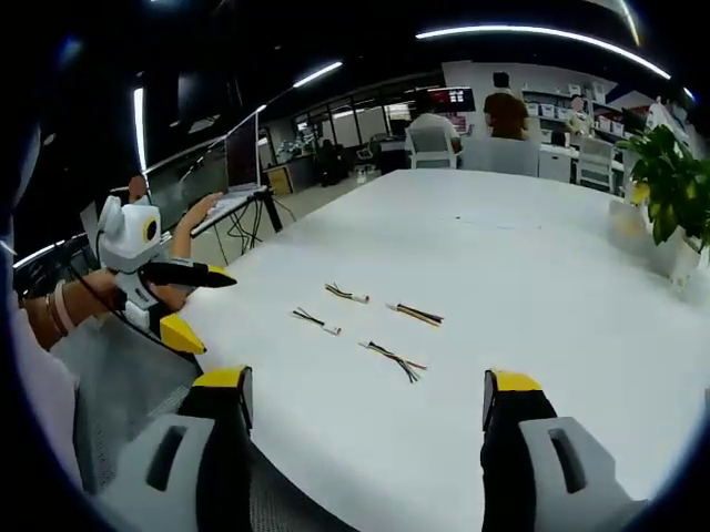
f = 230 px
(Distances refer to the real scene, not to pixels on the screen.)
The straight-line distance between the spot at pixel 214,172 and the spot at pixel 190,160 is 0.72 m.
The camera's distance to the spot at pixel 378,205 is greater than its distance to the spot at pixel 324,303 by 0.35 m.
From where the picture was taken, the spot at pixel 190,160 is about 3.73 m away.
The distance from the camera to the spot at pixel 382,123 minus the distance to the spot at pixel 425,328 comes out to 4.01 m.
